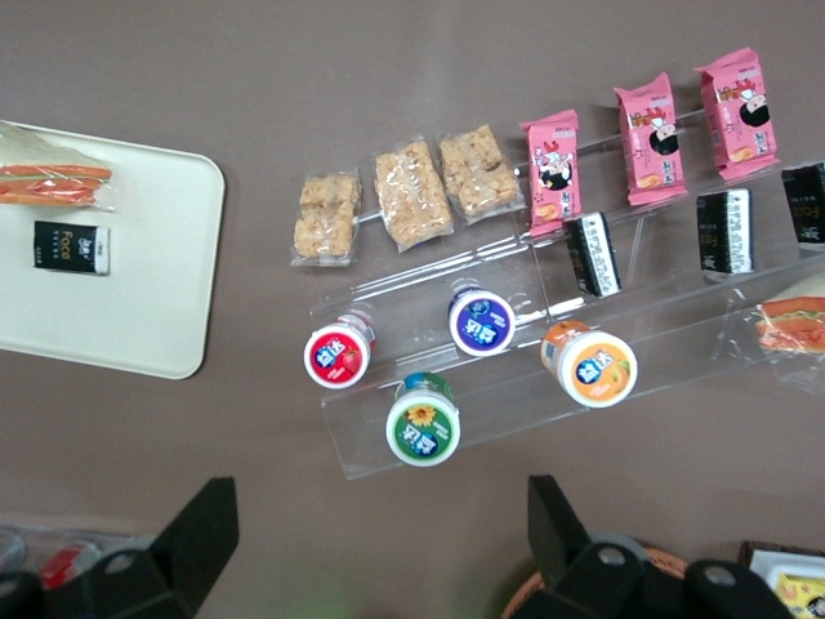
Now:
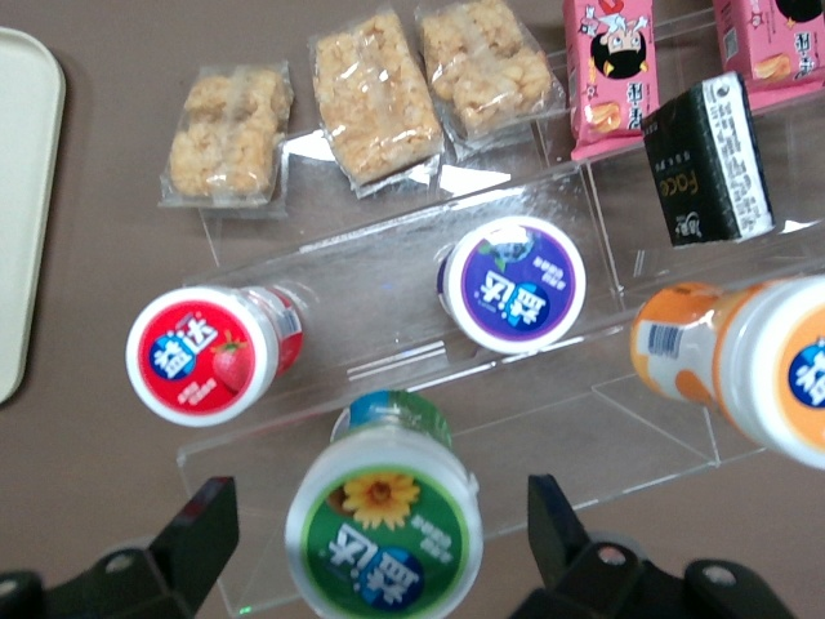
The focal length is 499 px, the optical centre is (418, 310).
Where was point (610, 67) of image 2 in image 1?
[550, 183]
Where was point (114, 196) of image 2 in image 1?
[253, 250]
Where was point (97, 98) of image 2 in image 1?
[242, 191]
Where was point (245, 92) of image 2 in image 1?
[335, 192]
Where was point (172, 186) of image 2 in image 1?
[296, 252]
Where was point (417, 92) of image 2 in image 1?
[437, 195]
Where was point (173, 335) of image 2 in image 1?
[325, 348]
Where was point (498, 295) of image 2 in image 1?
[473, 330]
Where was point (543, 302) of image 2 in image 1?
[495, 333]
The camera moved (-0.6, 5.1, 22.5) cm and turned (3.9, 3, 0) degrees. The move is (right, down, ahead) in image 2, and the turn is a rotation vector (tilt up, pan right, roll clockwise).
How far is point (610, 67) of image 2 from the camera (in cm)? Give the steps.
Match in image 1: (550, 183)
Lens distortion: small
Without the rotation = (550, 183) rotated by (-3.9, -3, 0) degrees = (521, 220)
Shift in y = 220 - 67 = 153 px
Pixels from centre = 220 - 310 = -90 px
Depth = (focal length · move down - pixels from centre · move ahead) / shift = (499 · 5.1 - (-90) · 22.5) / 153 = (2544.9 - (-2025)) / 153 = 4569.9 / 153 = 29.9 cm
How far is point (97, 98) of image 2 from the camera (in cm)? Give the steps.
Match in image 1: (242, 191)
Lens distortion: small
Without the rotation = (242, 191) rotated by (-3.9, -3, 0) degrees = (215, 224)
Shift in y = 224 - 98 = 126 px
Pixels from centre = 224 - 310 = -86 px
Depth = (focal length · move down - pixels from centre · move ahead) / shift = (499 · 5.1 - (-86) · 22.5) / 126 = (2544.9 - (-1935)) / 126 = 4479.9 / 126 = 35.6 cm
